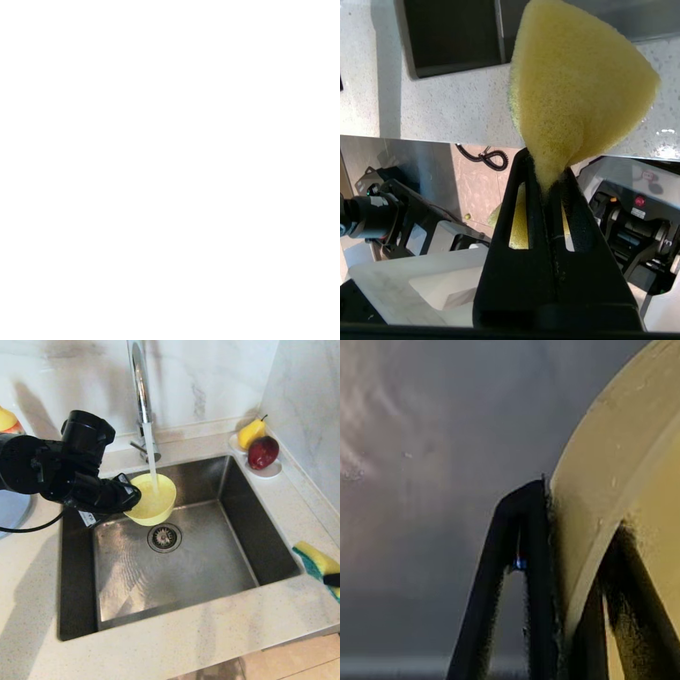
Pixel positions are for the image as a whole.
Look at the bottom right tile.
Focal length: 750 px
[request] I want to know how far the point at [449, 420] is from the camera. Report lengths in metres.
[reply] 0.399 metres.
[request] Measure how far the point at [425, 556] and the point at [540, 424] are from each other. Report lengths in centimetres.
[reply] 9.9 centimetres.
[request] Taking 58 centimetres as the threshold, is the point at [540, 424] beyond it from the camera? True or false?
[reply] False.
